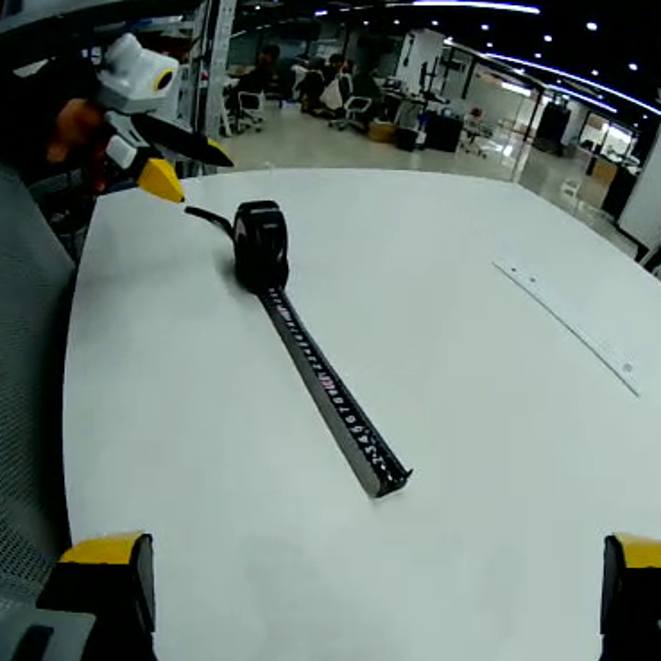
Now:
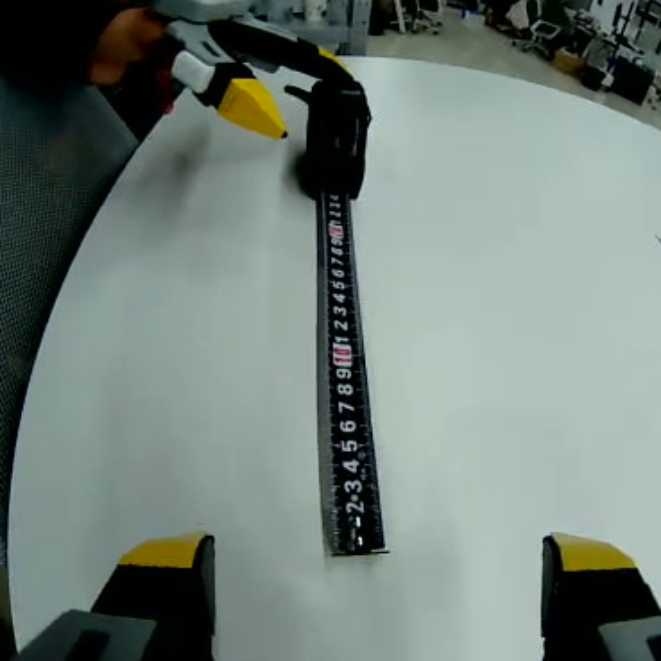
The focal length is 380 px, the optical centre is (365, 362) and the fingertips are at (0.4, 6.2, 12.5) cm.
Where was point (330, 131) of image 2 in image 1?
[262, 242]
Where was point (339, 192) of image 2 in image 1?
[274, 286]
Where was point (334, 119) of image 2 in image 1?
[260, 233]
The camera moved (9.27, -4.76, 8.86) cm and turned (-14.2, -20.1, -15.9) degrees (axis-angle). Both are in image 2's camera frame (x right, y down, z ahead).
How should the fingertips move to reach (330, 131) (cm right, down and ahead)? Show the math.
Same point in image 1: (262, 242)
Lens distortion: significant, but it mostly cancels in the depth
With the camera's turn undone = (262, 242) rotated by (14.2, 20.1, 15.9) degrees = (447, 123)
Shift in x = 447 - 330 = 117 px
Pixels from centre = 447 - 365 = 82 px
Depth = (focal length * move right - pixels from centre * move ahead) / shift = (380 * 9.27 - 82 * 8.86) / 117 = (3522.6 - 726.52) / 117 = 2796.08 / 117 = 23.9 cm
Right of the camera ~ -2.5 cm
Down from the camera ~ -16.8 cm
Offset = (right, down, depth) - fingertips = (-2.5, -16.8, 23.9) - (0.4, 6.2, 12.5) = (-2.9, -23.0, 11.4) cm
Between the fingers? no
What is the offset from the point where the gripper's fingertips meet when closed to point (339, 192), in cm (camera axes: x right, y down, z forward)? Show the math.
Same point in image 1: (274, 286)
Lens distortion: small
With the camera's turn undone = (274, 286) rotated by (14.2, 20.1, 15.9) degrees = (446, 177)
Shift in x = 446 - 339 = 107 px
Pixels from centre = 446 - 365 = 81 px
Depth = (focal length * move right - pixels from centre * move ahead) / shift = (380 * 9.27 - 81 * 8.86) / 107 = (3522.6 - 717.66) / 107 = 2804.94 / 107 = 26.2 cm
Right of the camera ~ -1.9 cm
Down from the camera ~ -12.6 cm
Offset = (right, down, depth) - fingertips = (-1.9, -12.6, 26.2) - (0.4, 6.2, 12.5) = (-2.3, -18.8, 13.7) cm
Between the fingers? no
